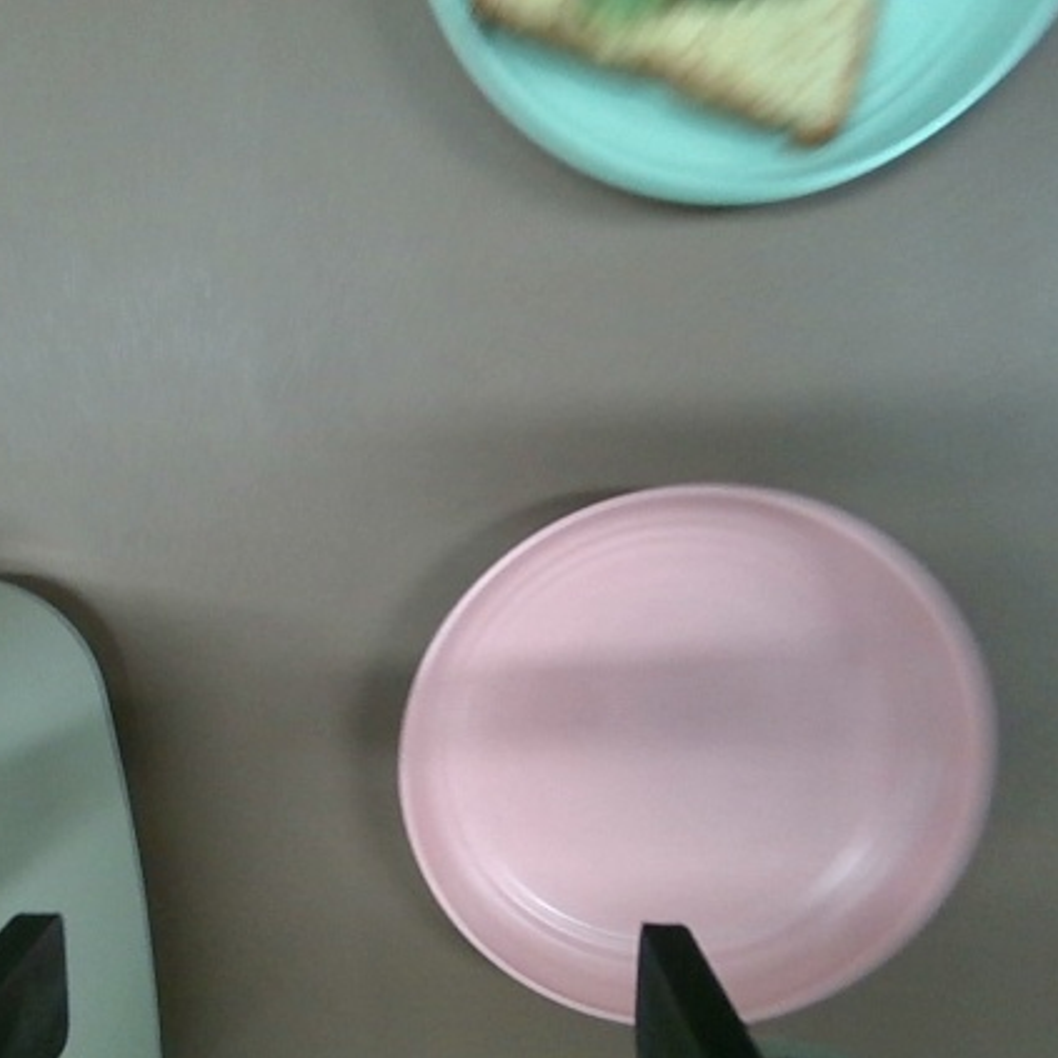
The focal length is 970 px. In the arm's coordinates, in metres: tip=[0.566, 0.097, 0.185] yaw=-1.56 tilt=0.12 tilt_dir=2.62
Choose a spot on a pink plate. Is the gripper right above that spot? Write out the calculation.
Pink plate: pixel (699, 711)
Where the gripper would land: (415, 695)
Offset right in the picture ≈ 0.101 m
Offset up in the picture ≈ -0.012 m
Picture right, in the arm's axes = (cos(yaw), sin(yaw)) = (cos(-1.56), sin(-1.56)) = (0.011, -1.000)
Picture up, in the arm's axes = (-sin(yaw), cos(yaw)) = (1.000, 0.011)
Move = offset right · picture right + offset up · picture up = 0.101 · (0.011, -1.000) + (-0.012) · (1.000, 0.011) = (-0.011, -0.101) m
Target = tip + move = (0.566, 0.097) + (-0.011, -0.101) = (0.555, -0.004) m
Distance to move = √((-0.011)² + (-0.101)²) = 0.102 m
Lined up (within 0.02 m)? 0.102 ≥ 0.02, so no
